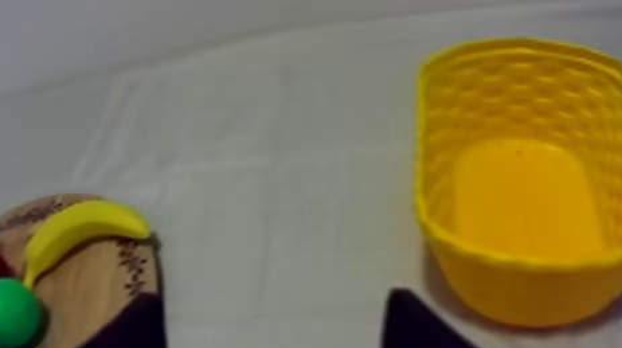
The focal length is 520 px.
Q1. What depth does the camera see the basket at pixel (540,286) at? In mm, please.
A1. about 280 mm

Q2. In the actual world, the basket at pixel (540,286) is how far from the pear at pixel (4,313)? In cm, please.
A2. about 39.6 cm

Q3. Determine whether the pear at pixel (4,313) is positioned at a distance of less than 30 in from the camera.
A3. yes

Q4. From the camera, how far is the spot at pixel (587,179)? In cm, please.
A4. about 41.3 cm

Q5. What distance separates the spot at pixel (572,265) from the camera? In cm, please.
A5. about 25.8 cm

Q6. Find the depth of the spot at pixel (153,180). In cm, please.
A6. about 51.2 cm

